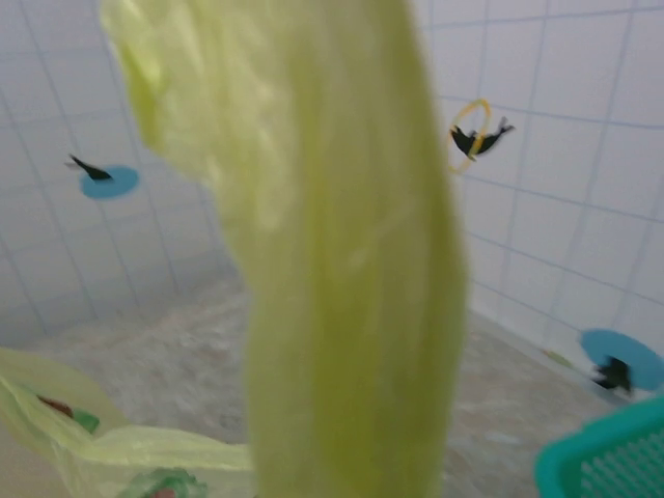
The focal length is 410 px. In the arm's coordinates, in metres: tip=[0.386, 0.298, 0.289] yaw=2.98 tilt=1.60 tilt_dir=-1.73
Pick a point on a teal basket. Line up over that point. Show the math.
Teal basket: pixel (612, 459)
Spot straight below the gripper: below the image
Gap right in the image ≈ 0.170 m
Gap up in the image ≈ 0.127 m
Image right, in the arm's axes = (cos(yaw), sin(yaw)) = (cos(2.98), sin(2.98)) = (-0.987, 0.161)
Image up, in the arm's axes = (-sin(yaw), cos(yaw)) = (-0.161, -0.987)
Move = gap right × image right + gap up × image up = 0.170 × (-0.987, 0.161) + 0.127 × (-0.161, -0.987) = (-0.188, -0.098) m
New position = tip + move = (0.386, 0.298) + (-0.188, -0.098) = (0.198, 0.200) m
Length of the move = √((-0.188)² + (-0.098)²) = 0.212 m
Lined up before the move (within 0.02 m)? 0.212 ≥ 0.02, so no
